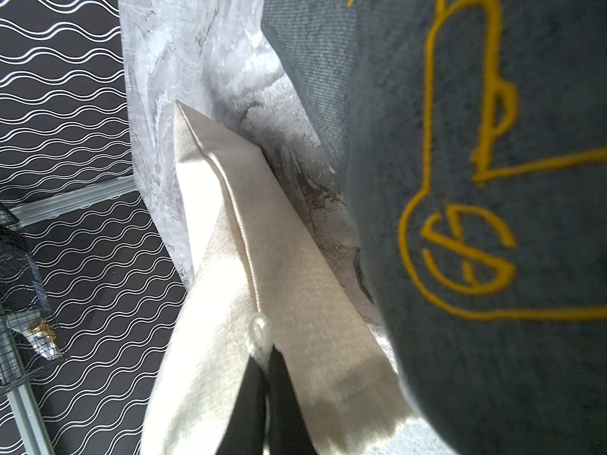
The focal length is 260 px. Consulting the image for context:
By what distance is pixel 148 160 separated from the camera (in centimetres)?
49.3

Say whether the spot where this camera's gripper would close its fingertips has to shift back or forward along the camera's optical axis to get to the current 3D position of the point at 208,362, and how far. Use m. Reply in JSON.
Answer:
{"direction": "forward", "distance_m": 0.023}

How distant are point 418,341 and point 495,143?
0.046 meters

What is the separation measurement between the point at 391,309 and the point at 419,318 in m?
0.011

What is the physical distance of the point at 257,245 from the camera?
135mm

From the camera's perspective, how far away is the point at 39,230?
1.979ft

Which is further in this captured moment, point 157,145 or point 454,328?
point 157,145

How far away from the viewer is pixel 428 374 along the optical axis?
0.068 metres

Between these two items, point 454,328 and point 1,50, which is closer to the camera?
point 454,328

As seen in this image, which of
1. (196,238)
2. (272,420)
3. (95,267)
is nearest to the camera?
(272,420)

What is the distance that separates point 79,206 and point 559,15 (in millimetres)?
925

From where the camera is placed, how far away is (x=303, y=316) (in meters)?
0.126

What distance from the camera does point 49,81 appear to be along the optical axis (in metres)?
0.392

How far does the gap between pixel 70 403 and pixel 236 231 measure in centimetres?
75.1

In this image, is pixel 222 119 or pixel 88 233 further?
pixel 88 233

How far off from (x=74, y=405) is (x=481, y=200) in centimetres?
84.7

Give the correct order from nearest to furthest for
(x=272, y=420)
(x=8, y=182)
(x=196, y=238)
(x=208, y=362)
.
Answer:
(x=272, y=420) → (x=208, y=362) → (x=196, y=238) → (x=8, y=182)

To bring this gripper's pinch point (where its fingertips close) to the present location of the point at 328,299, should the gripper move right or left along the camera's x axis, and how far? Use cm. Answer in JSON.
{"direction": "right", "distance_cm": 2.4}

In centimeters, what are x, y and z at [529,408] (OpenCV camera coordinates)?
(4.0, 3.0, 5.2)

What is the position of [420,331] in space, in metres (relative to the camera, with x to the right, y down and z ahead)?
(0.029, 0.024, 0.068)

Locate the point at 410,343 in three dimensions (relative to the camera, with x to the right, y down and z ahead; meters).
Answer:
(0.028, 0.029, 0.072)

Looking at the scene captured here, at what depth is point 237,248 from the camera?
5.16 inches

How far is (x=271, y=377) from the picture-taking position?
0.074m

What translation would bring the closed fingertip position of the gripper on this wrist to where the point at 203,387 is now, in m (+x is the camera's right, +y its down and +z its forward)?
(-0.035, 0.021, 0.020)

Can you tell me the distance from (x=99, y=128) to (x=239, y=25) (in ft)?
1.820

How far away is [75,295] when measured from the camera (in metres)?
0.601

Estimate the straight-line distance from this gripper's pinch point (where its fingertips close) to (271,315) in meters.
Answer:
0.025
